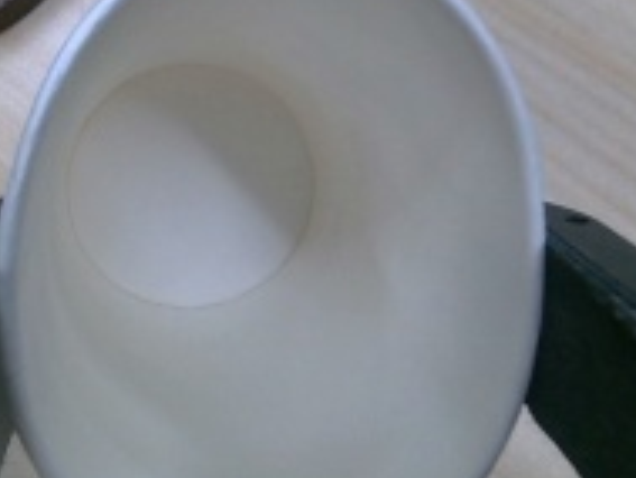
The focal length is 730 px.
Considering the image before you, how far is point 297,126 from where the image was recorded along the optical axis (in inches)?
5.71

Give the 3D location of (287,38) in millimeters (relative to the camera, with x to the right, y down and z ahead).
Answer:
(-5, -31, 112)

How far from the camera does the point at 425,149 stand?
0.104 m

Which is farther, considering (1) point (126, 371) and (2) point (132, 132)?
(2) point (132, 132)

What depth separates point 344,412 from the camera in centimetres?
10.5

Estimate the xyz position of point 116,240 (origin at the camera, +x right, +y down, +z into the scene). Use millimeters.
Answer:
(-41, 0, 145)

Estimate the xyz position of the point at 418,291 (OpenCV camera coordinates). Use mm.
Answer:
(14, 7, 111)

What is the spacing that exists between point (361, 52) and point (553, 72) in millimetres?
104

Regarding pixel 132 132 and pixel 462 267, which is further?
pixel 132 132

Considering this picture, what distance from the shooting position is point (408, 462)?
95mm

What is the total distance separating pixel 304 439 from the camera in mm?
101

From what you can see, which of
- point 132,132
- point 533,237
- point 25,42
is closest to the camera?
point 533,237

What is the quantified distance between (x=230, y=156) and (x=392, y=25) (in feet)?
0.196

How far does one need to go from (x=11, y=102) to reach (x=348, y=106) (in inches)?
3.89

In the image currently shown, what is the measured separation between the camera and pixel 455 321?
0.101m

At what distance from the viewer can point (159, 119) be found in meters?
0.139

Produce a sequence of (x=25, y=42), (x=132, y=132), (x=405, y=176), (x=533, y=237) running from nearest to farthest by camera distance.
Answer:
(x=533, y=237), (x=405, y=176), (x=132, y=132), (x=25, y=42)

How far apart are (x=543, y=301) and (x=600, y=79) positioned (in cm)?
11.7

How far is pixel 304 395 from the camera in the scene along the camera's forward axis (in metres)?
0.112

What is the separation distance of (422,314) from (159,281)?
0.209ft

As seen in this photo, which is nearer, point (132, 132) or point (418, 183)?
point (418, 183)

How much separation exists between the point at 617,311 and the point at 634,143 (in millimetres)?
124

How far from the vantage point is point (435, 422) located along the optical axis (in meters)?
0.097
